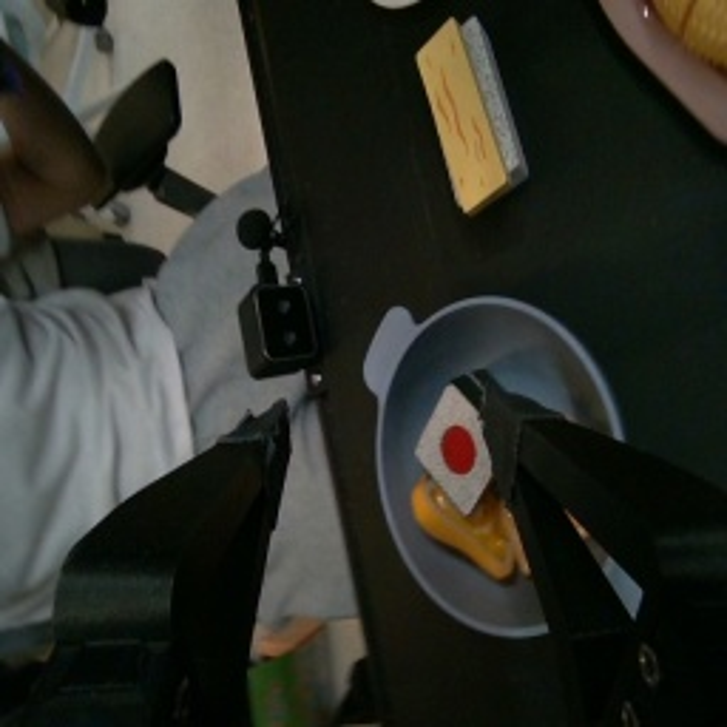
Query: Need the closer of the spot at pixel (120, 387) and the spot at pixel (506, 560) to the camera.
Result: the spot at pixel (506, 560)
Query: Distance of the spot at pixel (674, 688) relative to the spot at pixel (183, 313)? Roughly is fine.
Result: ~439 mm
Query: Any idea how far the spot at pixel (506, 560) is from the spot at pixel (629, 654)? Roughly is fine.
Result: ~137 mm
Query: how far the spot at pixel (555, 120) from the spot at pixel (120, 387)
Roughly is fine.
Result: ~389 mm
